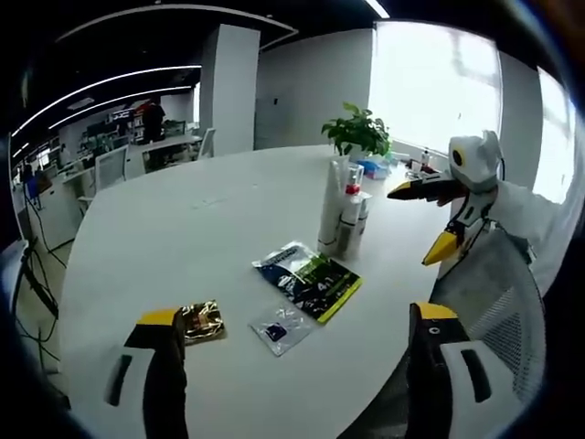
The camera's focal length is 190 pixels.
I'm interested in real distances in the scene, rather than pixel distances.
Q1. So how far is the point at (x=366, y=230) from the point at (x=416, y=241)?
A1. Around 0.5 feet.

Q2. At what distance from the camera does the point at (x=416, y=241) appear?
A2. Around 1.4 feet.

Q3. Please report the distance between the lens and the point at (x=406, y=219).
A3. Around 1.7 feet.

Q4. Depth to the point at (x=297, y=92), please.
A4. Around 9.1 feet.

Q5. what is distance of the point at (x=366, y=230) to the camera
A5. Around 1.5 feet.

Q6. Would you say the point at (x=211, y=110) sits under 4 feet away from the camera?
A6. No.

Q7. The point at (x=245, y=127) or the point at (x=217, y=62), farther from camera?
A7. The point at (x=245, y=127).

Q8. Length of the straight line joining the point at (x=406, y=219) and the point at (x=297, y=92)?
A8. Around 10.2 feet.

